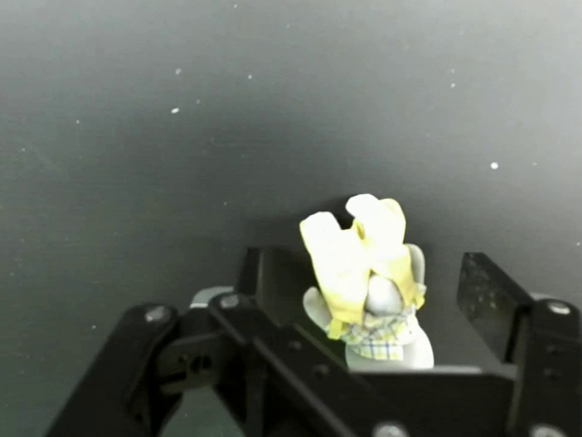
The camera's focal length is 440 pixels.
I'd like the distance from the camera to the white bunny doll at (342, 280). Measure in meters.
0.158 m
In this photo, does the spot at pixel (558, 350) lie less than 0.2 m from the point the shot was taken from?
yes
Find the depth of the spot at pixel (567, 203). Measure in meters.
0.182 m
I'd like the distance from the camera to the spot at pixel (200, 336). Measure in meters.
0.112 m
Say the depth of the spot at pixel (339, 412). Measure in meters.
0.074 m
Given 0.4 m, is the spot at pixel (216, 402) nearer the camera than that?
yes
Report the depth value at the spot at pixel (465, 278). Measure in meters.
0.163 m
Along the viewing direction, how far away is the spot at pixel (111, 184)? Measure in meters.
0.162 m
